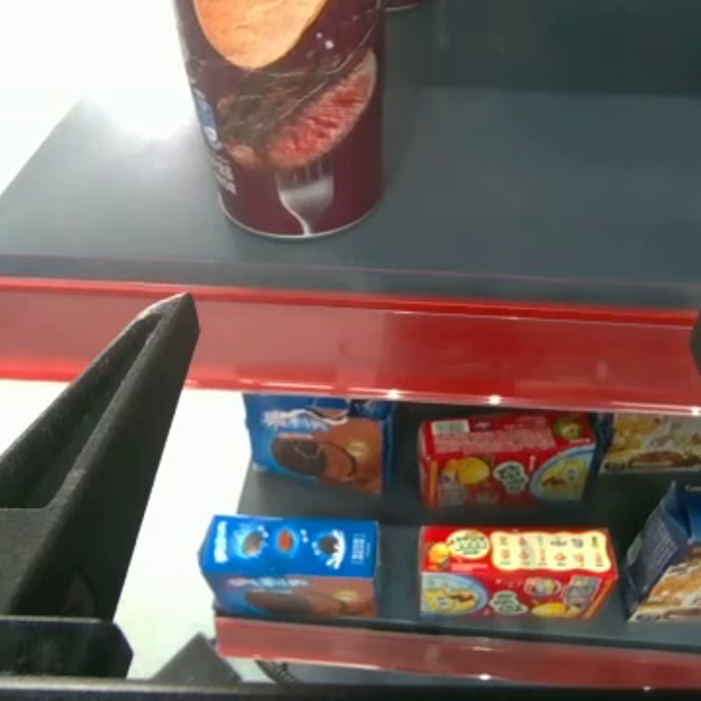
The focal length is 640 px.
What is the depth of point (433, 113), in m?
0.29
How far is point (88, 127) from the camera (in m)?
0.29
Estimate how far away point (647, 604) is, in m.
0.50
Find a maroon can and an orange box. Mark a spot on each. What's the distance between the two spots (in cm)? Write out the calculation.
Maroon can: pixel (283, 57), depth ~ 18.9 cm
Orange box: pixel (507, 573), depth ~ 47.3 cm
Offset in the image plane ~ 27.7 cm
Depth offset = 47.3 - 18.9 = 28.4 cm
Total distance = sqrt(offset in the image plane**2 + depth offset**2) = sqrt(27.7**2 + 28.4**2) = 39.7 cm
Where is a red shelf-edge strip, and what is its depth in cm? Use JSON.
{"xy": [468, 351], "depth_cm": 22.7}
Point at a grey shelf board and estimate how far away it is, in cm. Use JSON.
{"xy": [659, 152], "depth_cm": 26.8}
